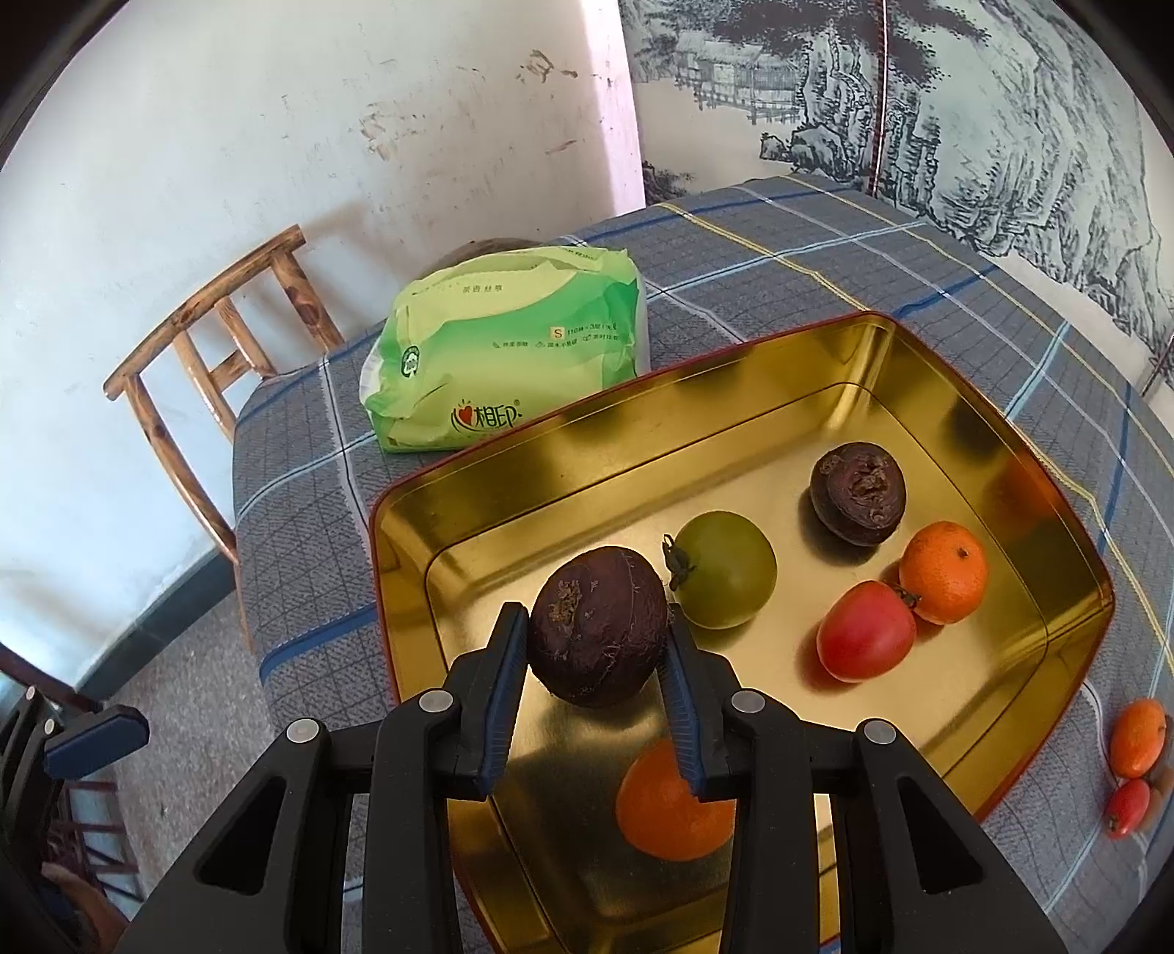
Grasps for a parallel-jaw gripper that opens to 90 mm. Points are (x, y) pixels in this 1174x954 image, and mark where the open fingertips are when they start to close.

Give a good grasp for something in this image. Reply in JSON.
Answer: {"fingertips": [[787, 463], [910, 551]]}

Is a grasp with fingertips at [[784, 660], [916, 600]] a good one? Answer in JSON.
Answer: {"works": true}

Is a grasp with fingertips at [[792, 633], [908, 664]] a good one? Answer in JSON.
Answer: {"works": true}

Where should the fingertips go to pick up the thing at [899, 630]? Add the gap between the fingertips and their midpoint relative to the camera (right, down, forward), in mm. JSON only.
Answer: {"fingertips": [[817, 580], [891, 703]], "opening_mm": 54, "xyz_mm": [93, 50, 132]}

